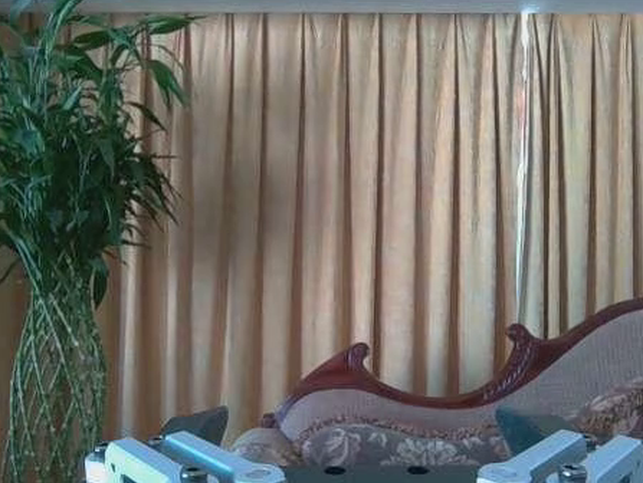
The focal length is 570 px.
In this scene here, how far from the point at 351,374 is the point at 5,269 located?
5.637 feet

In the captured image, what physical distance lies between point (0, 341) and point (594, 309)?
2.724m

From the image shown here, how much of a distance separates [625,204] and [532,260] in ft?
1.630

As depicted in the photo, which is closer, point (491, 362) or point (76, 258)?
point (76, 258)

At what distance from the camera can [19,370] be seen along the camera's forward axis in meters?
1.818

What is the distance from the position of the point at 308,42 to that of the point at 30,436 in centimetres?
198.4

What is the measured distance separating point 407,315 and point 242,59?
139.6 centimetres

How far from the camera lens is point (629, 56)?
103.21 inches

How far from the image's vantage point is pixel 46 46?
75.04 inches

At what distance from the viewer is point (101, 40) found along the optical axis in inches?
82.57

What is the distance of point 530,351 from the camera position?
1.978m

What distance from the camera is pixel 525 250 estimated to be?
8.233ft

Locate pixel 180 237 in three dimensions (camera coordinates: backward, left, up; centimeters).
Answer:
(-262.1, 64.4, 1.2)

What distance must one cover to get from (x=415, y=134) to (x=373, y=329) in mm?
903

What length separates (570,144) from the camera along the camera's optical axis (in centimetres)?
258.3

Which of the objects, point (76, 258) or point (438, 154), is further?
point (438, 154)

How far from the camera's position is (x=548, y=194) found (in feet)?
8.362

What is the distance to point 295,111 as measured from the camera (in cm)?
265.0

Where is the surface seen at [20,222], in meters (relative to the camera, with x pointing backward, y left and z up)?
(-1.872, 0.980, 0.061)

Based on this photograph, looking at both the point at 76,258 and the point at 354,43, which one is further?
the point at 354,43

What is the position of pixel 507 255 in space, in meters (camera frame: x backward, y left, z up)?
(-2.523, -0.833, -0.064)
